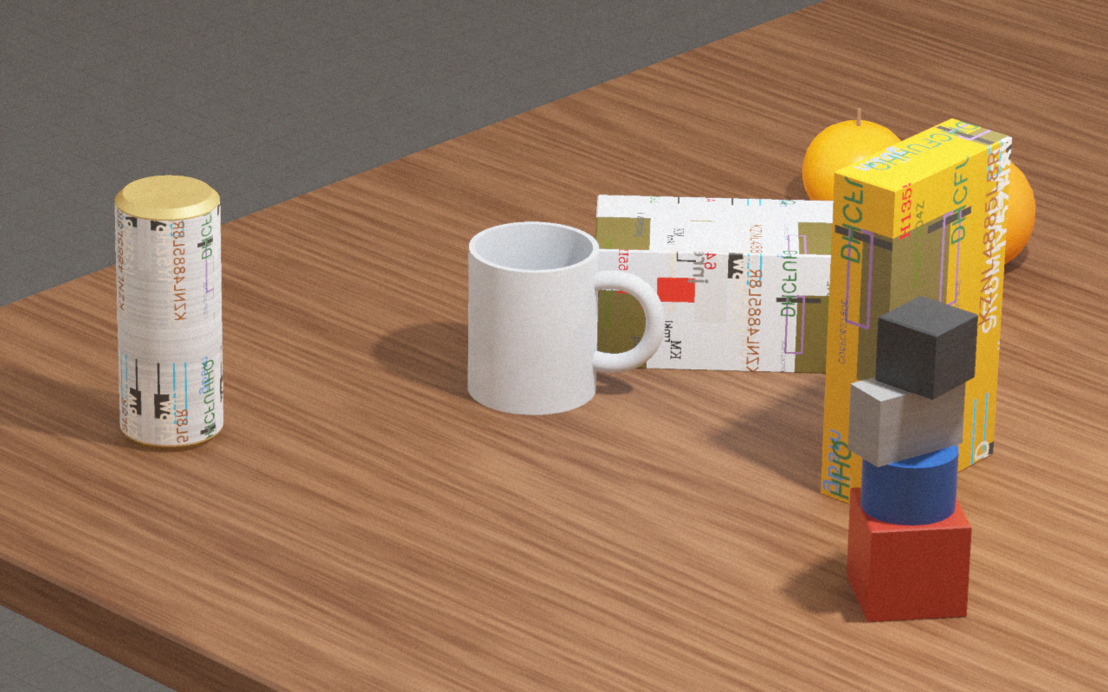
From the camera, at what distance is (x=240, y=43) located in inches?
198.80

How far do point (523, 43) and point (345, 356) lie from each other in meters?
2.559

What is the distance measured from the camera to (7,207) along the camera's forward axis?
181.97 inches

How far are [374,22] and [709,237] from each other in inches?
103.83

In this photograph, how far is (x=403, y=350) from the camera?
2.535 m

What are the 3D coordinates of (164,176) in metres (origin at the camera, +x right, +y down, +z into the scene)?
(-0.199, -0.086, 2.401)

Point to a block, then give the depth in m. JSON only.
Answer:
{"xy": [926, 347], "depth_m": 2.207}

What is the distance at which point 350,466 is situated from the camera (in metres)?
2.403

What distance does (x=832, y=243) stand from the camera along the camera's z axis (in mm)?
2325

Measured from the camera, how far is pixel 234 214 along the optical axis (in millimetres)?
4615

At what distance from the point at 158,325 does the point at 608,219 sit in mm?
277

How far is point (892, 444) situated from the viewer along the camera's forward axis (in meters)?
2.227

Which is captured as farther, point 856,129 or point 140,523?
point 856,129

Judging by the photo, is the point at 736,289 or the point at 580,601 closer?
the point at 580,601

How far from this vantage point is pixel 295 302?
2.593 m

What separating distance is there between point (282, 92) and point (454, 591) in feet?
8.787

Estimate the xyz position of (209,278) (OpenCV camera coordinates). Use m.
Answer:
(-0.175, -0.034, 2.385)

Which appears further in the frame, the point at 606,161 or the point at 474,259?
the point at 606,161
